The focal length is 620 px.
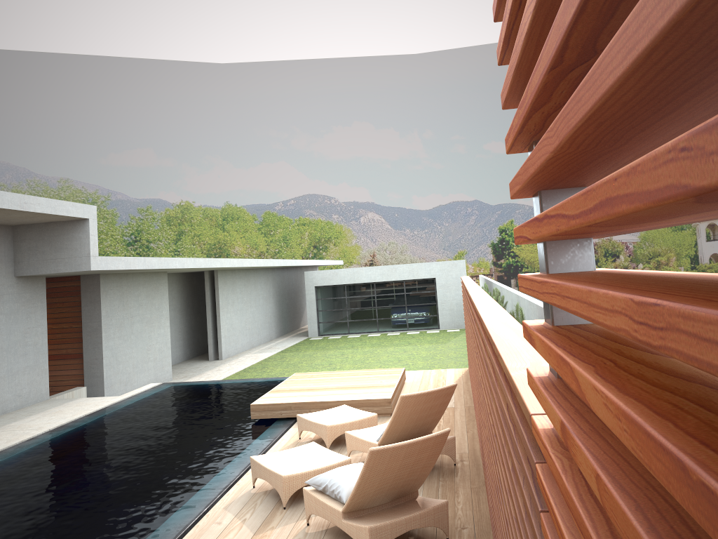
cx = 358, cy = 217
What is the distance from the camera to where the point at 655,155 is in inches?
13.6

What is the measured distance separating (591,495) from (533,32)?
22.4 inches

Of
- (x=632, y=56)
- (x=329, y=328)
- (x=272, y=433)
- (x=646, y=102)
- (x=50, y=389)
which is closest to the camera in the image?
(x=632, y=56)

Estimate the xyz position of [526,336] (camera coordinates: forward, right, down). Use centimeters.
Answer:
(109, 30, 21)

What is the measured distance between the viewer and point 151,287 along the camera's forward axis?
1613 centimetres

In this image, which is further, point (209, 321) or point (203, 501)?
point (209, 321)

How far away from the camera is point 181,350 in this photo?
2087cm

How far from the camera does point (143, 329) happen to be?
1555 centimetres

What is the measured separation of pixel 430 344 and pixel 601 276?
67.0 ft

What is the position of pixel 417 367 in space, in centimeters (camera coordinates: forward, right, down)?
(1612, 152, 390)

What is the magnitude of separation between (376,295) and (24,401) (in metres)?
16.4

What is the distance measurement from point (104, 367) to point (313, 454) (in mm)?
9351

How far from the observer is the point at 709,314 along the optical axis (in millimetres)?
289

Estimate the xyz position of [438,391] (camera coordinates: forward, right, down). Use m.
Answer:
(6.04, 0.78, 1.69)

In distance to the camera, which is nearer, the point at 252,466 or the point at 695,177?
the point at 695,177

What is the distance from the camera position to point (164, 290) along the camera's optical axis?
16.9m

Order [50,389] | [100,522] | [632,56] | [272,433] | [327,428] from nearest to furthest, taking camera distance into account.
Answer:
1. [632,56]
2. [100,522]
3. [327,428]
4. [272,433]
5. [50,389]

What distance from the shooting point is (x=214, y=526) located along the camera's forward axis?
5120 millimetres

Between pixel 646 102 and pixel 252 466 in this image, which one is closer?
pixel 646 102

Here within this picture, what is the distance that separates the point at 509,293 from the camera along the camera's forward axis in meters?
17.9

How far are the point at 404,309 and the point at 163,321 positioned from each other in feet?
38.4

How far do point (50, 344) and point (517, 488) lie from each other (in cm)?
1474

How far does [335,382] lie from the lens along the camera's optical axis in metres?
9.94
